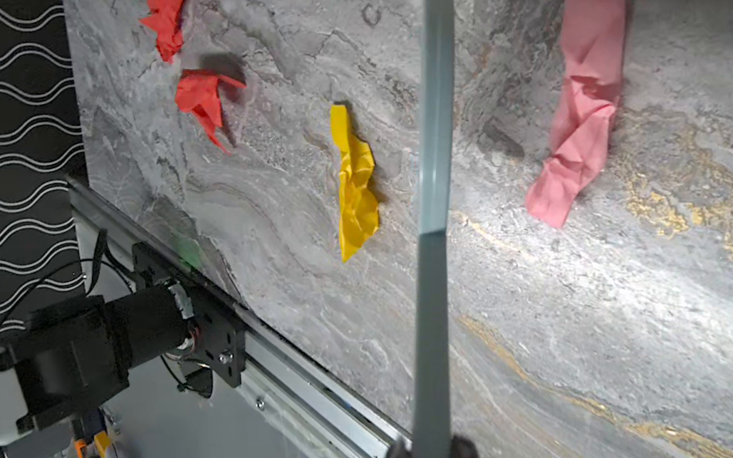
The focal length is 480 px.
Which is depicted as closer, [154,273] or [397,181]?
[397,181]

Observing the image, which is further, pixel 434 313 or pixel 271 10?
pixel 271 10

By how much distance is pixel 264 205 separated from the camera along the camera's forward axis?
1.281 ft

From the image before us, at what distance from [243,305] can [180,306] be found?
0.256ft

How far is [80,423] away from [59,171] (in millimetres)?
412

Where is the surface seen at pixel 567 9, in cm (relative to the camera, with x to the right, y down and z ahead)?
(8.5, -8.6, 18.7)

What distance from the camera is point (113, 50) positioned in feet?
1.673

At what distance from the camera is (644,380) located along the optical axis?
0.681ft

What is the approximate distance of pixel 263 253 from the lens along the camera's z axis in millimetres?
408

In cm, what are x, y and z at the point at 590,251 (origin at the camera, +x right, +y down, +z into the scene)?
(10.4, 0.9, 21.0)

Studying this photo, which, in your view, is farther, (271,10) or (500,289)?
(271,10)

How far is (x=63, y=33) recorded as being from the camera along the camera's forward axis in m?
0.642

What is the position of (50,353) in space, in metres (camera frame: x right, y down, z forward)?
(-0.237, 0.088, 0.409)

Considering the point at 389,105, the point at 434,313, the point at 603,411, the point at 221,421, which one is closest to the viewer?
the point at 434,313

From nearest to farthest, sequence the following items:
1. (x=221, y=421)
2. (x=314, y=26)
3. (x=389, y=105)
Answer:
1. (x=389, y=105)
2. (x=314, y=26)
3. (x=221, y=421)

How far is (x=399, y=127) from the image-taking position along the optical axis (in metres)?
0.273

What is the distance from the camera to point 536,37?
20.3 cm

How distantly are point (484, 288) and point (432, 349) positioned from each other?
0.169 m

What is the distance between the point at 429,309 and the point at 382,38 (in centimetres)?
19.9

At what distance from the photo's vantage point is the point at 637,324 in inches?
8.02

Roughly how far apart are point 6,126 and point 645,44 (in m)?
0.712

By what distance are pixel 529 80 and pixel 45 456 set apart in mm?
1041

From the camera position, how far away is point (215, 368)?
1.637 feet
